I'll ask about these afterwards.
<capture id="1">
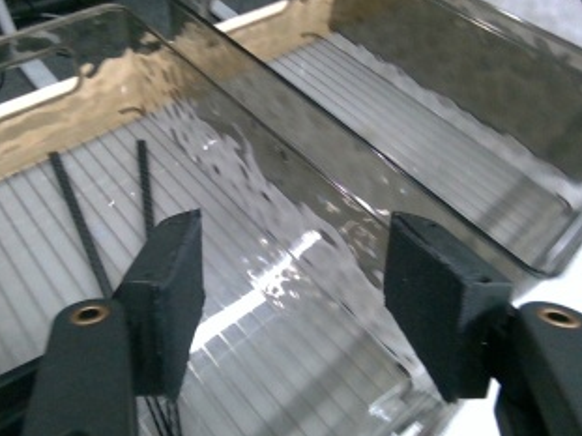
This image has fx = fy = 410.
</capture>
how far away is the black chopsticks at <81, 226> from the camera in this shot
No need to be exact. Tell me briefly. 221 millimeters.
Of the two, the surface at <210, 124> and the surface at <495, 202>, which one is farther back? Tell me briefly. The surface at <495, 202>, by depth.
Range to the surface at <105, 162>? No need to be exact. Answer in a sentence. That's 252 millimeters.
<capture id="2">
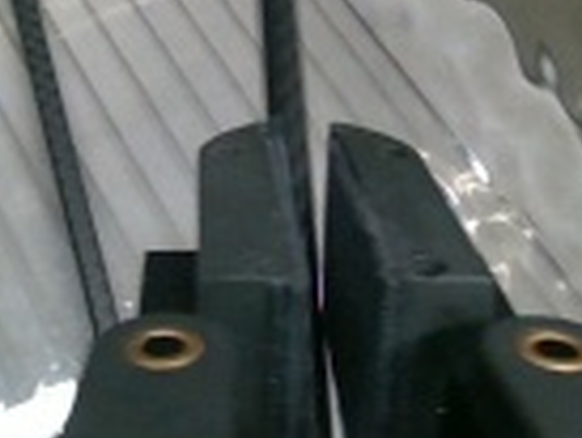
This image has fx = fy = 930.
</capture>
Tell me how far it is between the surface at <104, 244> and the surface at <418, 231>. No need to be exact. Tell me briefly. Estimated: 117 millimeters.
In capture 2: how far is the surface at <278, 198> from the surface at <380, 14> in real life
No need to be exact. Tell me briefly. About 139 millimeters.
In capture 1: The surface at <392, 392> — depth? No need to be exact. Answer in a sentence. It's about 200 millimeters away.
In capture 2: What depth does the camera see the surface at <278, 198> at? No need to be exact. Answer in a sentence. Its depth is about 90 millimeters.
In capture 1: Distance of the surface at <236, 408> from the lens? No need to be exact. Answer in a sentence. I'd say 183 millimeters.
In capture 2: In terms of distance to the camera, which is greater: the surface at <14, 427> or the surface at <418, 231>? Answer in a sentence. The surface at <14, 427> is the more distant one.
